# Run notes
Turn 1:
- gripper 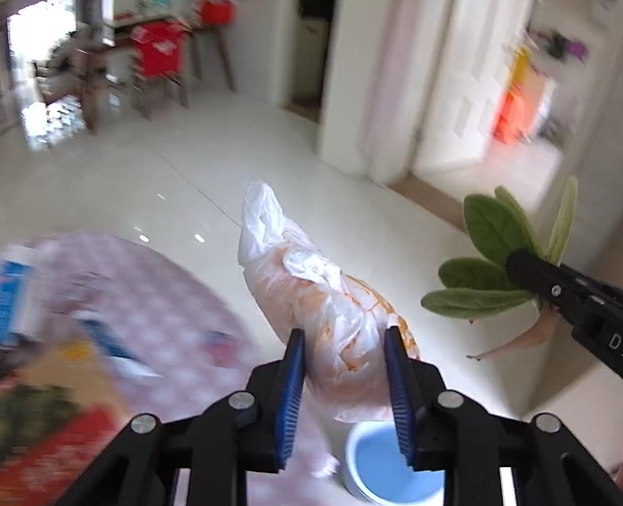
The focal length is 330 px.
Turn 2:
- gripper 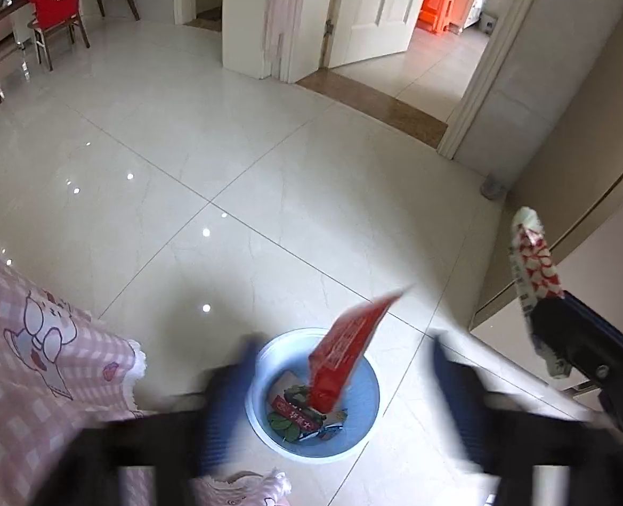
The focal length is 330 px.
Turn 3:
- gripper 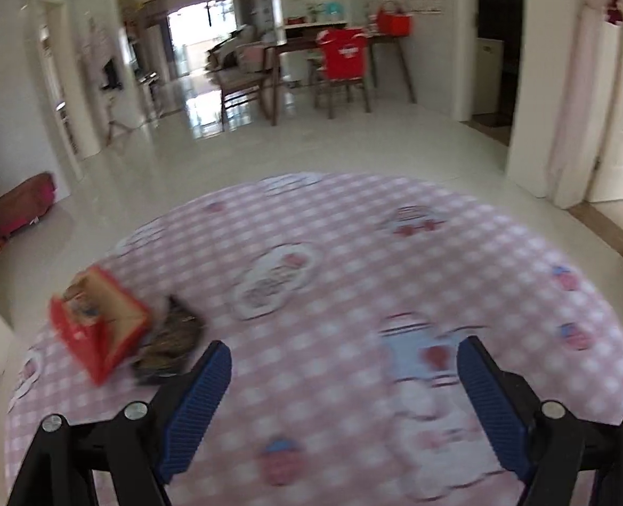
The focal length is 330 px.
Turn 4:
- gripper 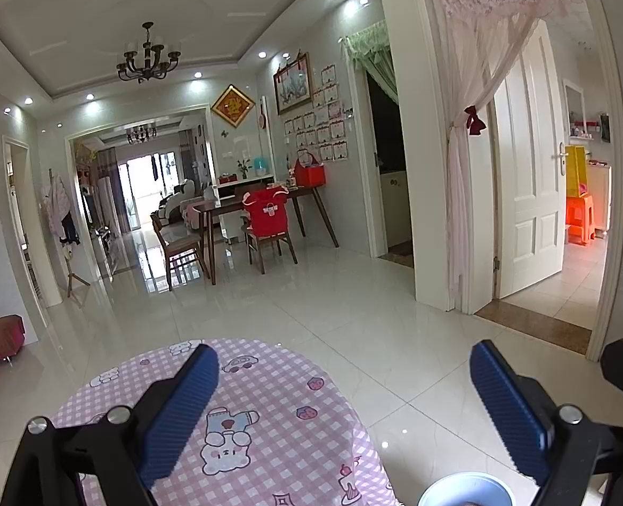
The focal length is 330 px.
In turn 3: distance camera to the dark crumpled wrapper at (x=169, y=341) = 0.22 meters
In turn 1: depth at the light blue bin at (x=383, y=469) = 0.68 meters
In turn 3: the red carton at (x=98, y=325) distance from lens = 0.20 meters
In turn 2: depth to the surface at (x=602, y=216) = 0.42 meters
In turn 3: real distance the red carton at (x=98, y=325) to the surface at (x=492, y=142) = 2.50 meters
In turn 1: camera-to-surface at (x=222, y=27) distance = 2.48 meters
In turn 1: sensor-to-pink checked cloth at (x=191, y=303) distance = 0.25 meters
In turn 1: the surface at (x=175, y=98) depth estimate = 2.61 meters
